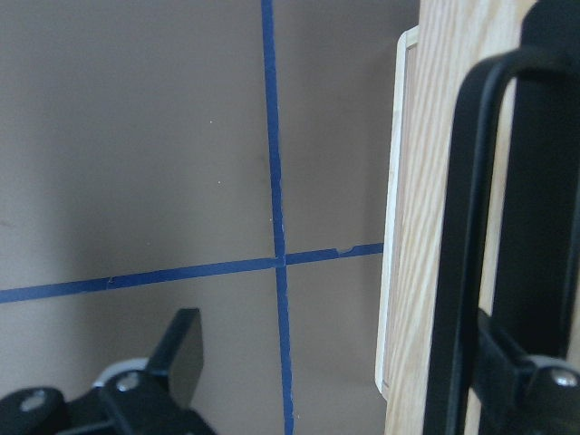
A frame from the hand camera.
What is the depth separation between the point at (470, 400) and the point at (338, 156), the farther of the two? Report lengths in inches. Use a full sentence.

The extra depth of the point at (338, 156) over the point at (470, 400) is 8.7 inches.

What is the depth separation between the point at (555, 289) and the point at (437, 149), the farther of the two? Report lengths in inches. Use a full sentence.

The extra depth of the point at (437, 149) over the point at (555, 289) is 3.1 inches.

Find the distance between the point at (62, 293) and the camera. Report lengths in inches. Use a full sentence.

The distance from the camera to the point at (62, 293) is 12.8 inches.

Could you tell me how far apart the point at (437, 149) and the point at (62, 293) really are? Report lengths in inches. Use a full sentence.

A straight line from the point at (437, 149) to the point at (62, 293) would be 11.4 inches long.

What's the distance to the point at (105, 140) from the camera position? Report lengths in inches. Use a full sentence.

Relative to the camera, the point at (105, 140) sits at a depth of 12.6 inches.

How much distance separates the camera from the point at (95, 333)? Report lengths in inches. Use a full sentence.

The photo places the point at (95, 333) at a depth of 13.3 inches.

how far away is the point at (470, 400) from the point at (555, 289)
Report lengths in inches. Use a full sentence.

The direct distance between the point at (555, 289) and the point at (470, 400) works out to 2.1 inches.

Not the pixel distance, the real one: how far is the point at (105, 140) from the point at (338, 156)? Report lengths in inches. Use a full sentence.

The distance separating the point at (105, 140) and the point at (338, 156) is roughly 7.5 inches.

